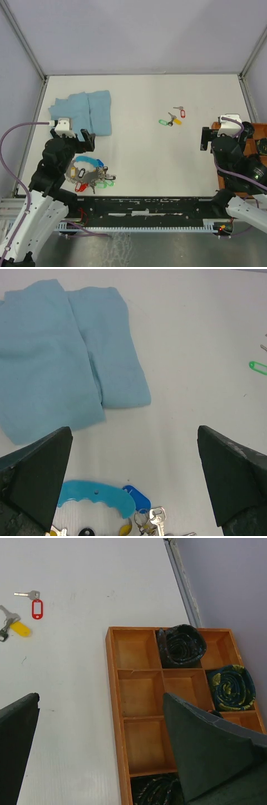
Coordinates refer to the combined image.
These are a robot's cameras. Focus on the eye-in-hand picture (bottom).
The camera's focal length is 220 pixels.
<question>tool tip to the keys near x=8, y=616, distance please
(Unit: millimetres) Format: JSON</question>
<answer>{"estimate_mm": 361}</answer>
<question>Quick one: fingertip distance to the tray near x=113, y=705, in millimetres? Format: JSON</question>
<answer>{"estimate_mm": 236}</answer>
